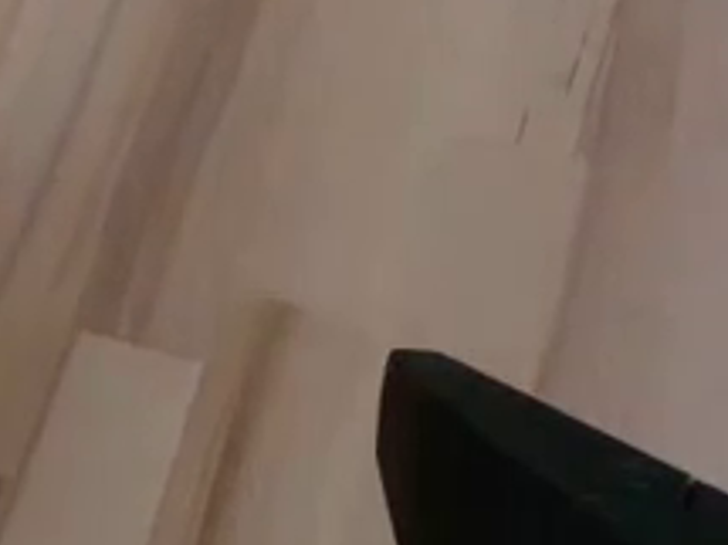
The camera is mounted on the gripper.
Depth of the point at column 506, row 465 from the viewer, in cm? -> approximately 8.5 cm
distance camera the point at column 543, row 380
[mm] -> approximately 336 mm
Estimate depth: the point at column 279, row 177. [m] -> approximately 0.356 m
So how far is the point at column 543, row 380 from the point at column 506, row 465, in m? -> approximately 0.254 m
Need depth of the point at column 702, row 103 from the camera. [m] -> approximately 0.360 m
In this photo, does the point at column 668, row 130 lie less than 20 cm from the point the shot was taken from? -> no
